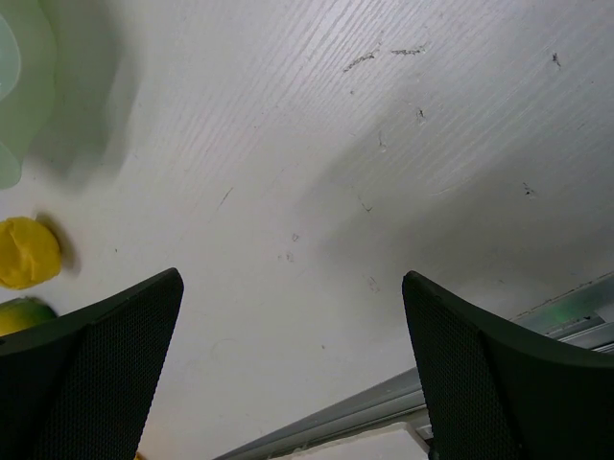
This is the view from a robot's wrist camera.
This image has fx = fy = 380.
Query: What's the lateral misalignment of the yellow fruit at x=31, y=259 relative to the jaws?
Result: 23.9 centimeters to the left
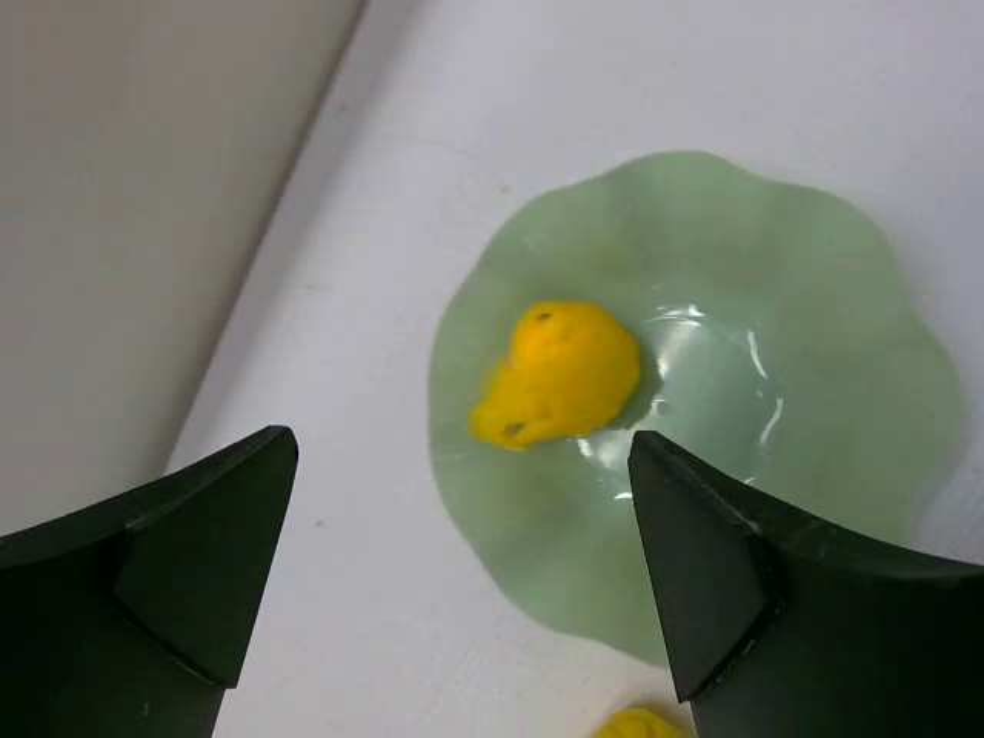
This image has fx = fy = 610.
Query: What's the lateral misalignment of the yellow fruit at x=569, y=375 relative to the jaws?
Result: 4.7 centimeters to the right
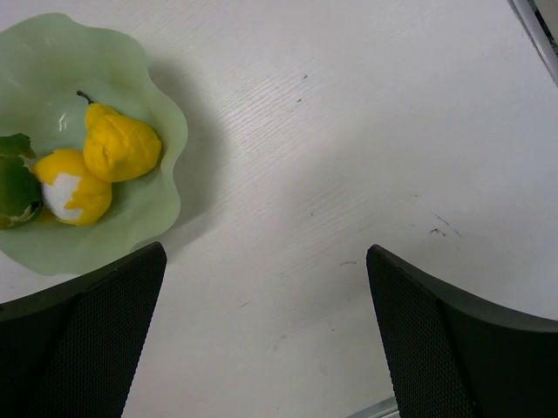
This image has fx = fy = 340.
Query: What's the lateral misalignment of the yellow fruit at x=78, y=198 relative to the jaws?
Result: 17.8 centimeters to the left
